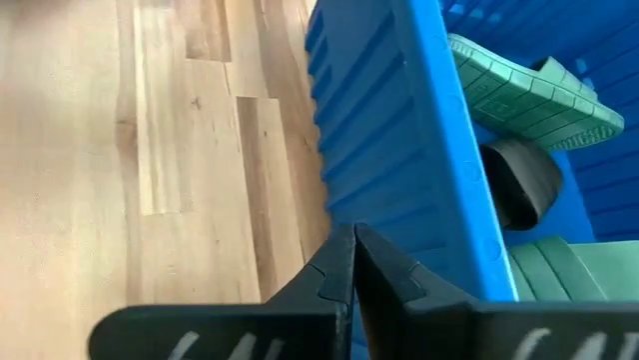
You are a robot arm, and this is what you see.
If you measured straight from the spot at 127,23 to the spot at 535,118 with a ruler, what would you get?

46.0 centimeters

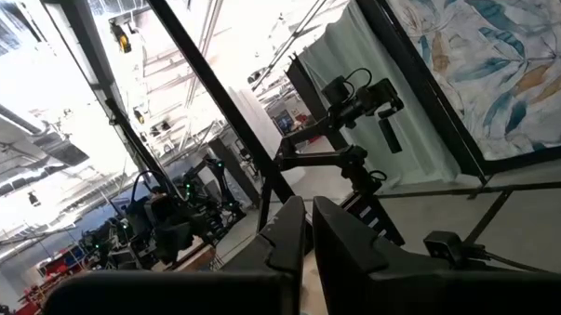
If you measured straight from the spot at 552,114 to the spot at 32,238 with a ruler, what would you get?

631.0 centimeters

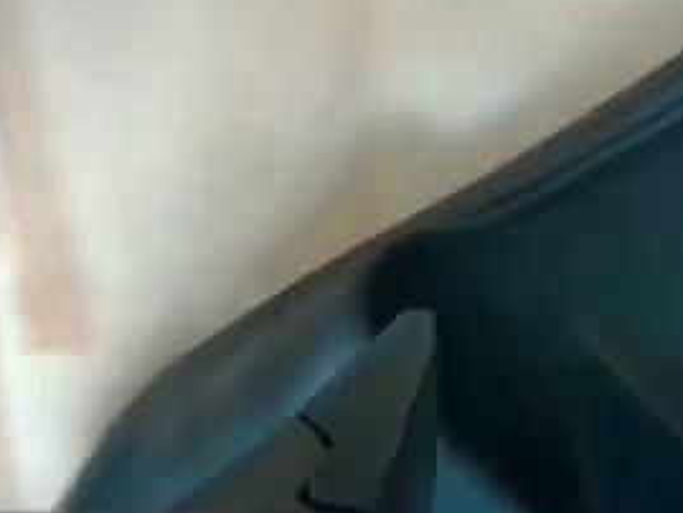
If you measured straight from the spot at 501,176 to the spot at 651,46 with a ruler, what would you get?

4.1 centimeters

